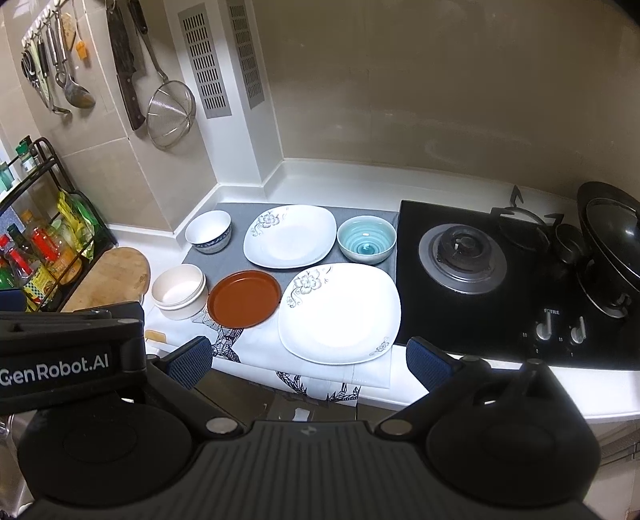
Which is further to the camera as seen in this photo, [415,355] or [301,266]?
[301,266]

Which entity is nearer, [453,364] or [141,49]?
[453,364]

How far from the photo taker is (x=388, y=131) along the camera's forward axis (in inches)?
27.54

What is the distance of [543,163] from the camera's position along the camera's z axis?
1.913ft

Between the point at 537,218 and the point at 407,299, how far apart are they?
1.543 feet

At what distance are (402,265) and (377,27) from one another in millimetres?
547

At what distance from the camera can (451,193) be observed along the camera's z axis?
0.743 meters

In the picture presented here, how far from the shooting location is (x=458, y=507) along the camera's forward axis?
0.110 feet

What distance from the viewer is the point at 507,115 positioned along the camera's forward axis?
1.781ft

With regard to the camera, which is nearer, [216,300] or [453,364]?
[453,364]

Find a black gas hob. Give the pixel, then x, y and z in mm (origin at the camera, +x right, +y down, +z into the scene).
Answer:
(500, 280), at (382, 19, 536)

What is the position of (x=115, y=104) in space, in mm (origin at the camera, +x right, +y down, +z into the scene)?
(-397, -329, 422)

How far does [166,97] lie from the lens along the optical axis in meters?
0.506

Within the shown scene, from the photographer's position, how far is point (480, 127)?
0.596 m

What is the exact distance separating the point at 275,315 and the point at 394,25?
68.5 centimetres

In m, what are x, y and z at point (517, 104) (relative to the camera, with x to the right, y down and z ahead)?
(0.482, -0.398, 0.509)

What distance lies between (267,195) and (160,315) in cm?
43.5

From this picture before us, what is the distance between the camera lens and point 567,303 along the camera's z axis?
0.470 metres
